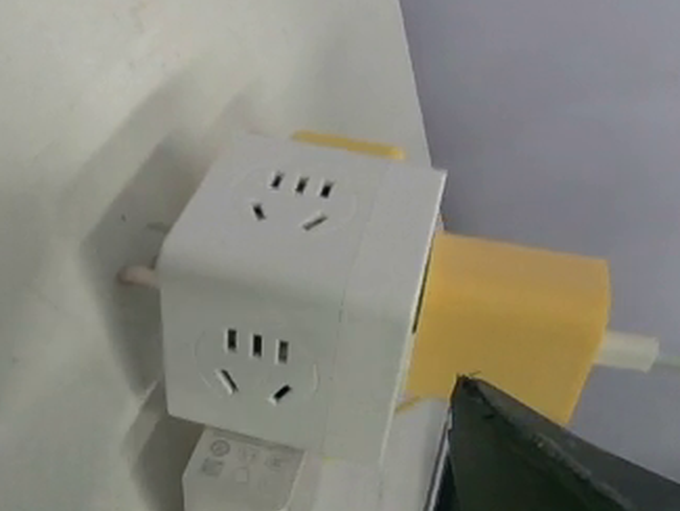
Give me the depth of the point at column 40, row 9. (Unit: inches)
7.6 inches
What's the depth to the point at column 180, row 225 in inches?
7.8 inches
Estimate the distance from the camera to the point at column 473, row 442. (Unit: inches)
5.3 inches
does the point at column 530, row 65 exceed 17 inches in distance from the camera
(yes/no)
yes
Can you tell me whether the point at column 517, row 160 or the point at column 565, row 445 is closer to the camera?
the point at column 565, row 445
